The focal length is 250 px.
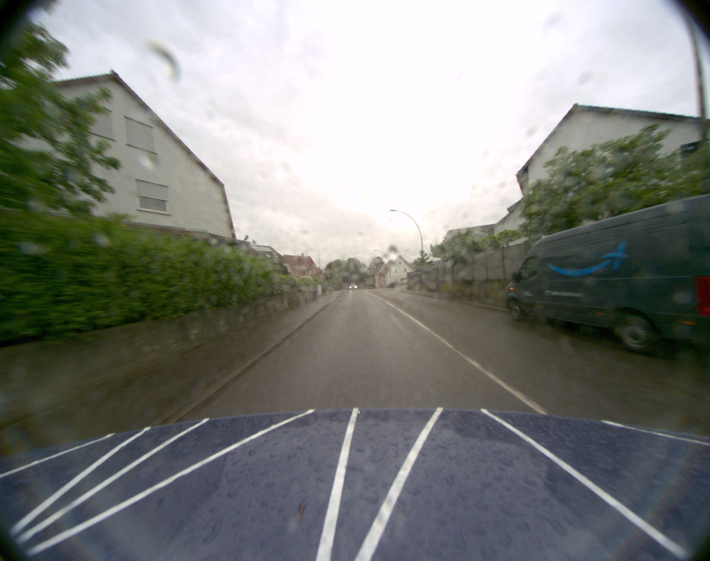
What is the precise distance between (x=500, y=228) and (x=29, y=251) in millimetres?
26430

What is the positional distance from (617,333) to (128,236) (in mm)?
9584

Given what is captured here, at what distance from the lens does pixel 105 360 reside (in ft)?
12.4

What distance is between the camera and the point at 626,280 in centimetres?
464

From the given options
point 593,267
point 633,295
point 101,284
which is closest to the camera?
point 101,284

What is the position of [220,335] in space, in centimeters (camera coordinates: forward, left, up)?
(691, 377, -145)

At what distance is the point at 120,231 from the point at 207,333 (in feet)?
9.49

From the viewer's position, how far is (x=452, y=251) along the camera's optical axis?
1945 cm

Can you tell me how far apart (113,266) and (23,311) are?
1.14 meters

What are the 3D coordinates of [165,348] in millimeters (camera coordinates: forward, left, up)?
(4961, 3804, -1290)

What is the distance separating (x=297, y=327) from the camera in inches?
349

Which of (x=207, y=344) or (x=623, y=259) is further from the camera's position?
(x=207, y=344)

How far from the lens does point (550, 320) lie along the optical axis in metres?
6.75

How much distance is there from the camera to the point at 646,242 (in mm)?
4341

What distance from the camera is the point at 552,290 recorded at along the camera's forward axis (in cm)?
648

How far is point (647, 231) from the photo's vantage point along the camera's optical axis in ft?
14.1

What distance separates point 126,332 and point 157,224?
9563 millimetres

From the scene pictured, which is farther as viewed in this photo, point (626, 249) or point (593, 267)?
point (593, 267)

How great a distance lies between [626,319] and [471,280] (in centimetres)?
1381

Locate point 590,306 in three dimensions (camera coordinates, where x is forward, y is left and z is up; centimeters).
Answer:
(538, -506, -51)

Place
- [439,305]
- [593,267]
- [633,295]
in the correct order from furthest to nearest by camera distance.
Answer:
[439,305]
[593,267]
[633,295]

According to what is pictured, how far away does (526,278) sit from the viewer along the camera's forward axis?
7.63 meters

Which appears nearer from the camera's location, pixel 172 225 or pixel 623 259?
pixel 623 259
